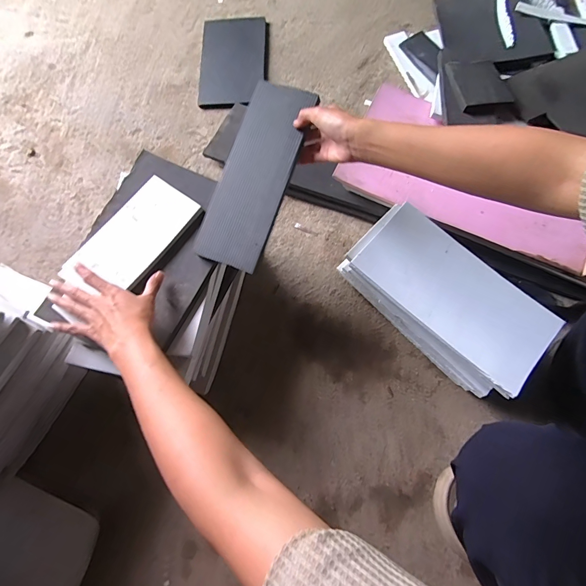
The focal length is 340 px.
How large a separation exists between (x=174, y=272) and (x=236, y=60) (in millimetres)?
621

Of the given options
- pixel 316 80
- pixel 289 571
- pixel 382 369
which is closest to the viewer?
pixel 289 571

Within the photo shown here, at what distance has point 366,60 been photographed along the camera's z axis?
821 millimetres

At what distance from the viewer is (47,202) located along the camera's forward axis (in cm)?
72.3

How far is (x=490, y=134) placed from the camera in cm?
32.1

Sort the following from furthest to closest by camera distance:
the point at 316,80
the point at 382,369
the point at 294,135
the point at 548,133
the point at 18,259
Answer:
the point at 316,80 → the point at 18,259 → the point at 382,369 → the point at 294,135 → the point at 548,133

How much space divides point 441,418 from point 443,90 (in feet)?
2.008

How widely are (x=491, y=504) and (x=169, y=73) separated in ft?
3.245

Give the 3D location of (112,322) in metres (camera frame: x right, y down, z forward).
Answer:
(-0.204, 0.034, 0.389)

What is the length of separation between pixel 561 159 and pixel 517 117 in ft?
1.592

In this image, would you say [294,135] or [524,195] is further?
[294,135]

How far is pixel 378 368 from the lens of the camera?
59.1cm

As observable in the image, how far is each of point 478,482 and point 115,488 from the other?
1.729ft

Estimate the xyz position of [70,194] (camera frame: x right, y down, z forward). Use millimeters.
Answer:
(-473, -210, 730)

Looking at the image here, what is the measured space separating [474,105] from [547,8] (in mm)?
436

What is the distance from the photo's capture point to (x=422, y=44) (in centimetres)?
78.7

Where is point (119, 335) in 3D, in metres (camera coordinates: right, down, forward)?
(-0.187, 0.046, 0.370)

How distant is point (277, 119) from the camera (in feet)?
1.565

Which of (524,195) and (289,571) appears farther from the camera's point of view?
(524,195)

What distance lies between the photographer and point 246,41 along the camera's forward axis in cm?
83.2

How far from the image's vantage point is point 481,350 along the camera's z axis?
0.476 metres

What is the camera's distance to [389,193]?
2.060ft

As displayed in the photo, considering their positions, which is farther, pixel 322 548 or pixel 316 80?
pixel 316 80
